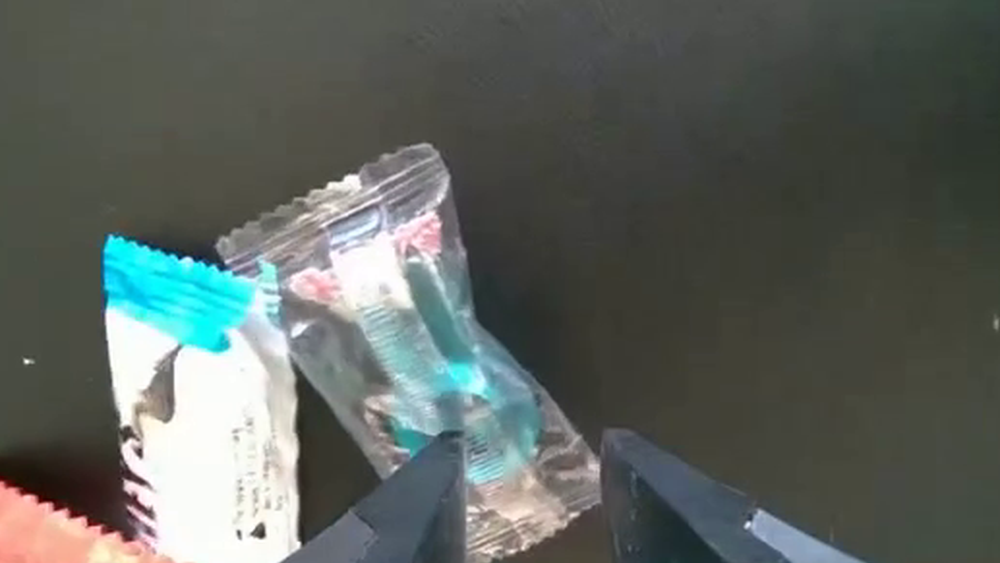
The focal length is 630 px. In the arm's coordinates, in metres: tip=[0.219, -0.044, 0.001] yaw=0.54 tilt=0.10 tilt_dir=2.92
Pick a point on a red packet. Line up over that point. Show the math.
Red packet: pixel (28, 542)
Spot straight below the gripper: (545, 440)
Offset right in the picture ≈ -0.092 m
Offset up in the picture ≈ -0.017 m
Picture right, in the arm's axes = (cos(yaw), sin(yaw)) = (cos(0.54), sin(0.54)) = (0.858, 0.514)
Picture up, in the arm's axes = (-sin(yaw), cos(yaw)) = (-0.514, 0.858)
Move = offset right × picture right + offset up × picture up = -0.092 × (0.858, 0.514) + (-0.017) × (-0.514, 0.858) = (-0.070, -0.062) m
Target = tip + move = (0.219, -0.044) + (-0.070, -0.062) = (0.149, -0.106) m
Length of the move = √((-0.070)² + (-0.062)²) = 0.094 m
Lined up already (within 0.02 m)? 0.094 ≥ 0.02, so no
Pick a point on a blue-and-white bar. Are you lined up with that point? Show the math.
Blue-and-white bar: pixel (202, 405)
Spot straight below the gripper: (545, 440)
Offset right in the picture ≈ -0.057 m
Offset up in the picture ≈ 0.011 m
Picture right, in the arm's axes = (cos(yaw), sin(yaw)) = (cos(0.54), sin(0.54)) = (0.858, 0.514)
Picture up, in the arm's axes = (-sin(yaw), cos(yaw)) = (-0.514, 0.858)
Move = offset right × picture right + offset up × picture up = -0.057 × (0.858, 0.514) + 0.011 × (-0.514, 0.858) = (-0.055, -0.020) m
Target = tip + move = (0.219, -0.044) + (-0.055, -0.020) = (0.164, -0.064) m
Length of the move = √((-0.055)² + (-0.020)²) = 0.059 m
Lined up (within 0.02 m)? 0.059 ≥ 0.02, so no
